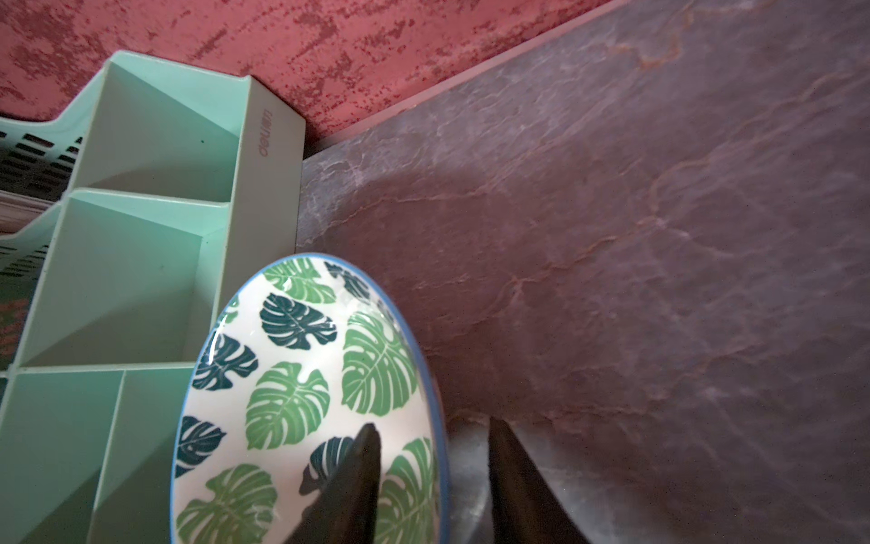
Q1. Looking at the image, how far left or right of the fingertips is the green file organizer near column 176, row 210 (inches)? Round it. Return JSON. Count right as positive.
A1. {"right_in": -6}

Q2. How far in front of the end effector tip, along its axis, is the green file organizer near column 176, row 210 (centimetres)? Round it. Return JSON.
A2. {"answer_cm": 10}

